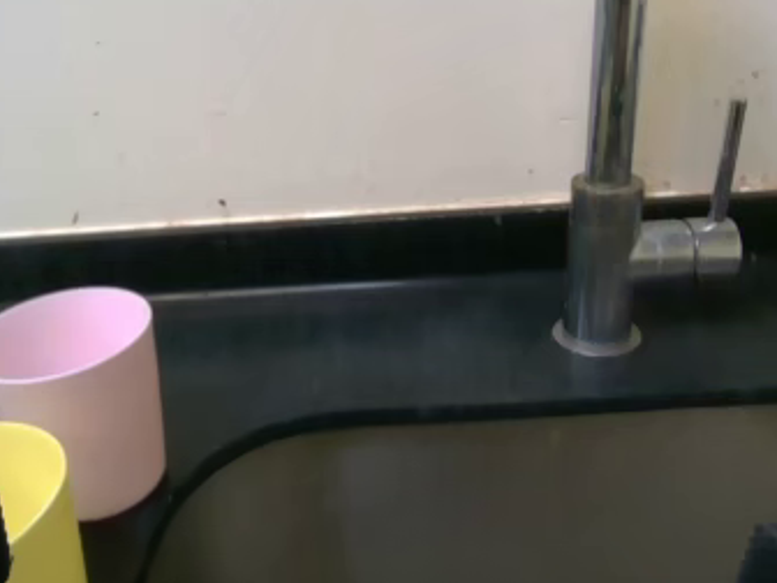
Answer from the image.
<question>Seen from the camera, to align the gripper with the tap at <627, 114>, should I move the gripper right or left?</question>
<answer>right</answer>
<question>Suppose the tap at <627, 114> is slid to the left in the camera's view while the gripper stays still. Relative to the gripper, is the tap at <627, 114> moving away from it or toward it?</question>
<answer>toward it</answer>
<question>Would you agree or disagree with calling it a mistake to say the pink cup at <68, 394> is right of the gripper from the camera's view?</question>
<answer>agree</answer>
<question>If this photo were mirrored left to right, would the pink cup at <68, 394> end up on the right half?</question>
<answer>yes</answer>
